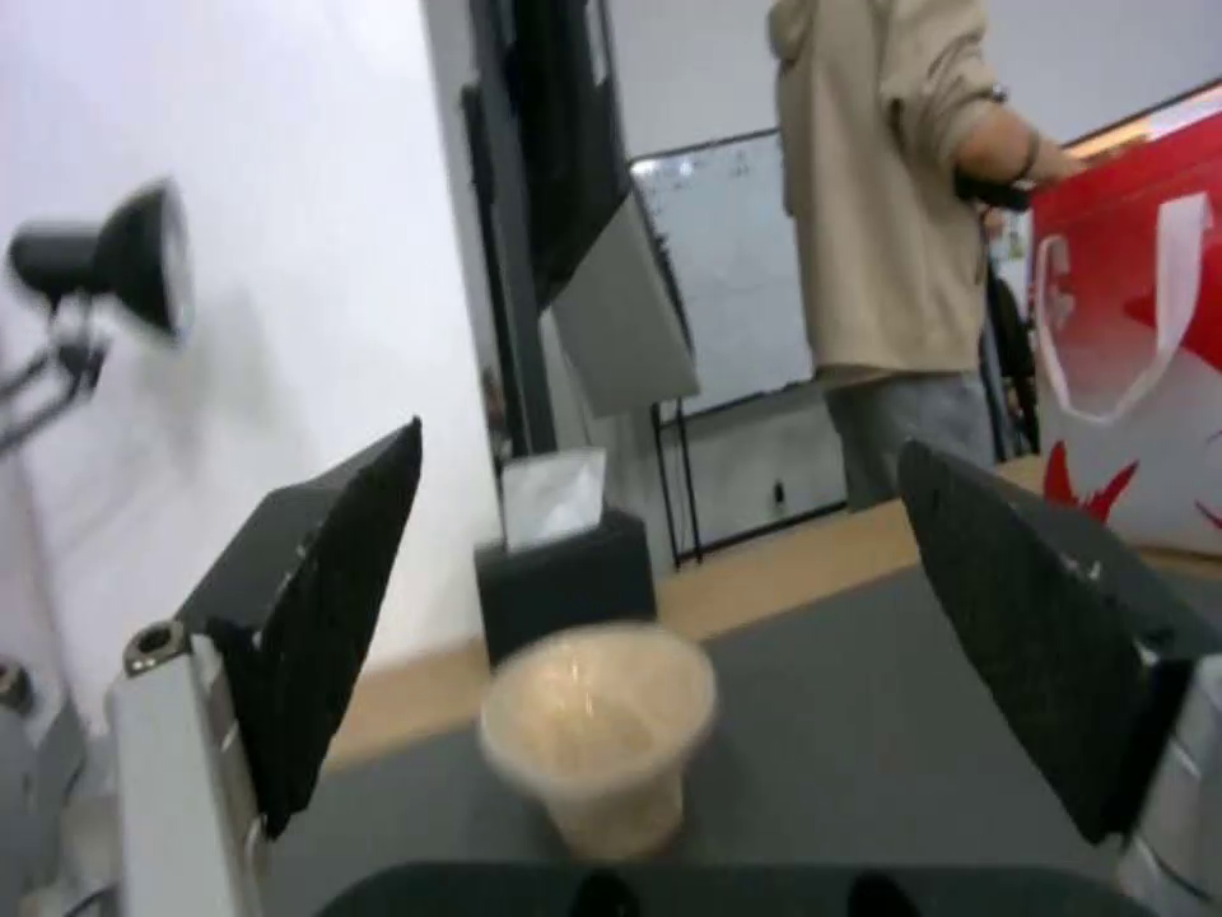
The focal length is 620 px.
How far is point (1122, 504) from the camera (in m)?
0.578
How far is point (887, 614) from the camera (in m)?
0.591
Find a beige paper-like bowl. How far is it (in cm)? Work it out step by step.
Pixel: (596, 726)
Endpoints: (557, 830), (628, 621)
Span in the image = sqrt((628 - 557)**2 + (830 - 621)**2) = 221 px
Real span ~ 15.5 cm
Depth = focal length * real span / span in the image = 620 * 15.5 / 221 = 43.5 cm
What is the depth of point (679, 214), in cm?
312.6
